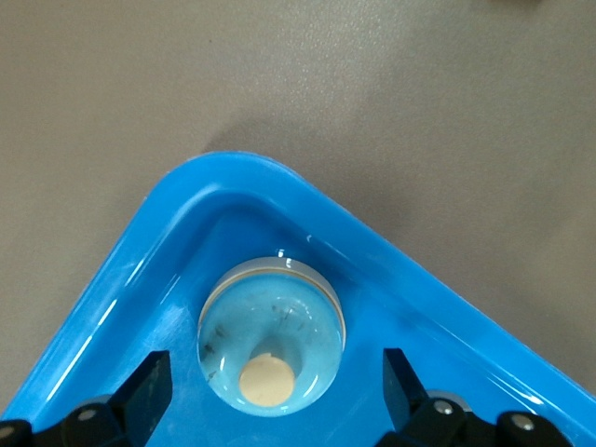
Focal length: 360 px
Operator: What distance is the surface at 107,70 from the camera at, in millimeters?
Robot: Close to 144 millimeters.
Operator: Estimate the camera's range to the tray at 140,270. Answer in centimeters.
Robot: Looks like 12.6 centimeters.
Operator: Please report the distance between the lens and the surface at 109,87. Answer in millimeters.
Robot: Its depth is about 145 millimeters.
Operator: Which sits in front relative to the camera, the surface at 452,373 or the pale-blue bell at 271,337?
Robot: The pale-blue bell at 271,337 is the nearer one.
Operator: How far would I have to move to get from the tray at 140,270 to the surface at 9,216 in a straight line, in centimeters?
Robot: About 7.9 centimeters apart.
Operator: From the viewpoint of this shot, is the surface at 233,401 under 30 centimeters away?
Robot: yes
